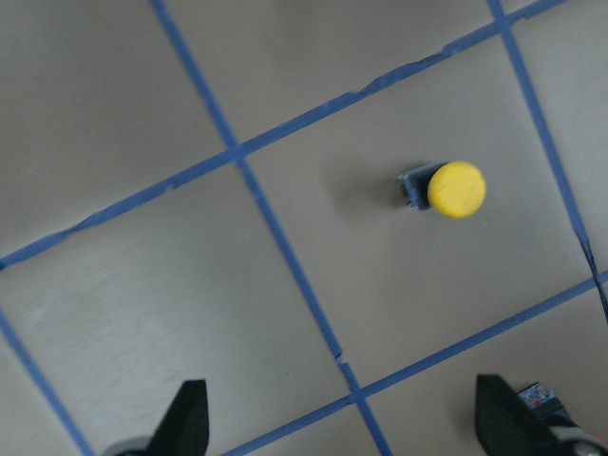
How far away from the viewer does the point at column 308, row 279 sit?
37.6 centimetres

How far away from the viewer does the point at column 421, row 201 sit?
34.3 centimetres

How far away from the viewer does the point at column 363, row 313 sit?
38.5 centimetres

